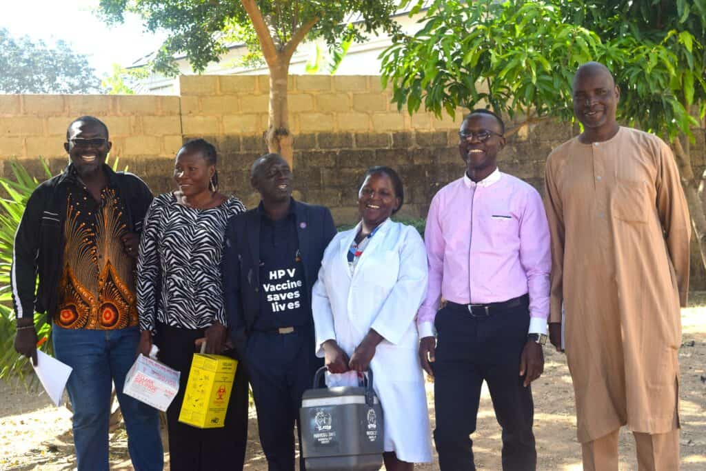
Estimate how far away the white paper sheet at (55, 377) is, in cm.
374.8
